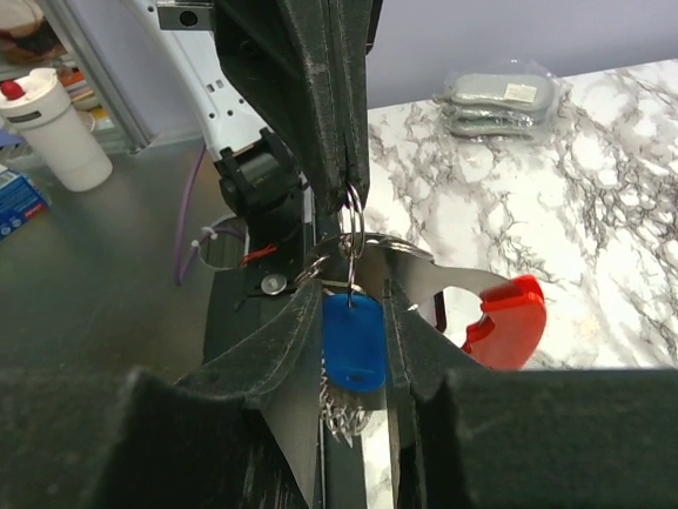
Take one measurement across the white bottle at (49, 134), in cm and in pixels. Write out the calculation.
Actual size ≈ 7.6 cm
Endpoints: (31, 146), (79, 117)
Size in pixels = √((79 − 31)² + (146 − 117)²) = 56 px
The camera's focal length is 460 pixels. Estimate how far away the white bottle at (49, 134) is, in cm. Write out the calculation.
Distance = focal length × actual size ÷ size in pixels = 460 × 7.6 ÷ 56 = 62.4 cm
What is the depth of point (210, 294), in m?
0.549
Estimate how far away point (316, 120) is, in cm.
12.2
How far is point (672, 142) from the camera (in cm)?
62.8
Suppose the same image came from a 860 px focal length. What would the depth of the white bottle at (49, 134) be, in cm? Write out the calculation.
Distance = focal length × actual size ÷ size in pixels = 860 × 7.6 ÷ 56 = 116.7 cm
